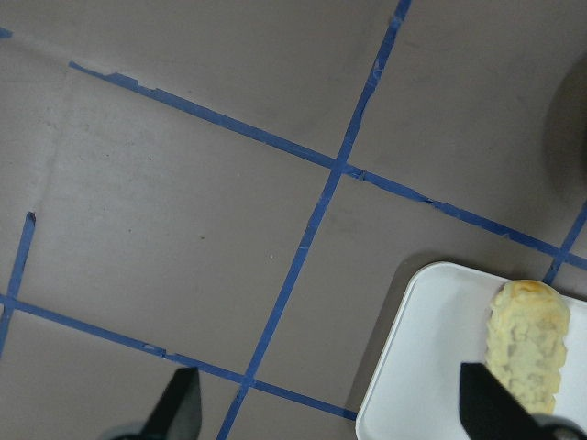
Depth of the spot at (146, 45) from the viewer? I'd estimate 36.1 centimetres.
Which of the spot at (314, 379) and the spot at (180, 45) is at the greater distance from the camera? That would be the spot at (314, 379).
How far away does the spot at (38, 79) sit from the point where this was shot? The camera is 36.4 centimetres from the spot at (38, 79).
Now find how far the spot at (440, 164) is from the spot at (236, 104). Close to 19.3 centimetres.
